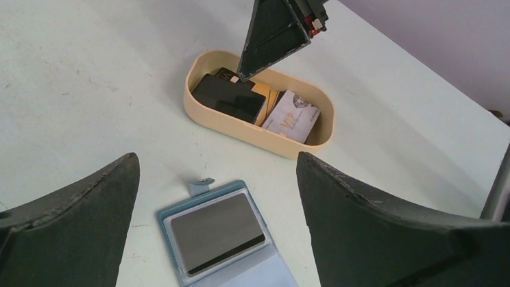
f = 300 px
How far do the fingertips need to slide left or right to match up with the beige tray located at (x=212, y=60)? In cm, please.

Measured left/right from the fingertips, the beige tray sits 0.9 cm left.

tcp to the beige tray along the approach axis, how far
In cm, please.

The axial distance from the jaws to the beige tray is 23.1 cm.

